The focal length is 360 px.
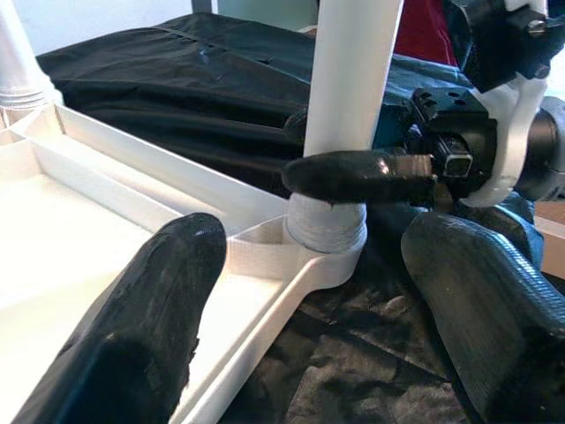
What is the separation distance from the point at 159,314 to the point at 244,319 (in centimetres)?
13.7

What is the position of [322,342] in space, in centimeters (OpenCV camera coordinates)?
(1.8, 7.4, 20.1)

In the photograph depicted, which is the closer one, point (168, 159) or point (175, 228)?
point (175, 228)

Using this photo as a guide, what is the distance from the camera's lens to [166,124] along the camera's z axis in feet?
1.135

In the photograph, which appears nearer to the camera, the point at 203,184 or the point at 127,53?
the point at 203,184

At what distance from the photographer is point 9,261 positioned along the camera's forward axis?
8.60 inches

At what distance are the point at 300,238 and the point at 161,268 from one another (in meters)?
0.148

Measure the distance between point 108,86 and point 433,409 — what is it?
1.289 ft

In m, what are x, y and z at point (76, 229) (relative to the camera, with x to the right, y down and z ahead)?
(-0.144, 0.013, 0.241)

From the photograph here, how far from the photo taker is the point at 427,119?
18.0 centimetres

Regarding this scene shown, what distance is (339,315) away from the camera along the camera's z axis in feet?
0.701

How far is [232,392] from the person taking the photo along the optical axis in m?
0.164

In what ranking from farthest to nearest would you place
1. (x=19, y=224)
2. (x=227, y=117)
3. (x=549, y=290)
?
(x=227, y=117) > (x=19, y=224) > (x=549, y=290)

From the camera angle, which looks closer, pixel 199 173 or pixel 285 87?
pixel 199 173

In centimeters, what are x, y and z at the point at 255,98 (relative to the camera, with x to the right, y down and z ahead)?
(-3.5, -11.3, 36.6)

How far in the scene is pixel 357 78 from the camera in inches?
6.46

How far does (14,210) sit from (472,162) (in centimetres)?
29.7

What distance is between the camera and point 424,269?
0.291 feet

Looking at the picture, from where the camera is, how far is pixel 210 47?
1.763ft

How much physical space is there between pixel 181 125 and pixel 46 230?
0.503 feet

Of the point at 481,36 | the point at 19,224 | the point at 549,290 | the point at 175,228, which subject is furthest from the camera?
the point at 19,224

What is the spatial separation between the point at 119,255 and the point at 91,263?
0.017 m

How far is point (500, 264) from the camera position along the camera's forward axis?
6.7 cm
